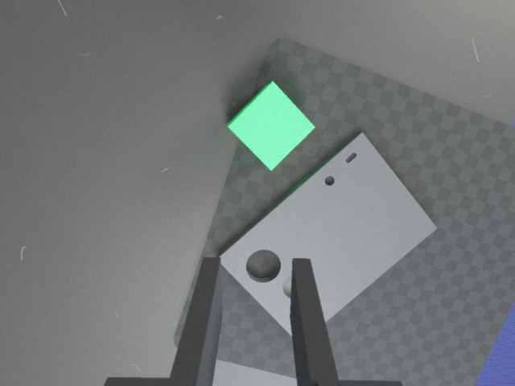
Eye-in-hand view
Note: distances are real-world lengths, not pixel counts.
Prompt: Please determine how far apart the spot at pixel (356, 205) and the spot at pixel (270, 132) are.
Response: 4.4 inches.

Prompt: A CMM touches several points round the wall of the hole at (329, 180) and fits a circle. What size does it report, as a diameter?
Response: 0.3 inches.

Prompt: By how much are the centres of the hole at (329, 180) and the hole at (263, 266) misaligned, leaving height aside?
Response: 3.7 inches.

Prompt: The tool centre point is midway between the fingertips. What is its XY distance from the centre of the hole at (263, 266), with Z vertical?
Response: 3.3 inches.

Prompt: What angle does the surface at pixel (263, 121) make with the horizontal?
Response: 0 deg.

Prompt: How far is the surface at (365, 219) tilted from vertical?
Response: 90 deg.

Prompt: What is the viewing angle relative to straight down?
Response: 13 deg.

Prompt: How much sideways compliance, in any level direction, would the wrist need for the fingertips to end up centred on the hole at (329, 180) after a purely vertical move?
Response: 3.3 inches.

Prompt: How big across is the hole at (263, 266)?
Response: 1.2 inches.

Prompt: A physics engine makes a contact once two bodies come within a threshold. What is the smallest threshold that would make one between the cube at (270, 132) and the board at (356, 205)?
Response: 1.3 inches.

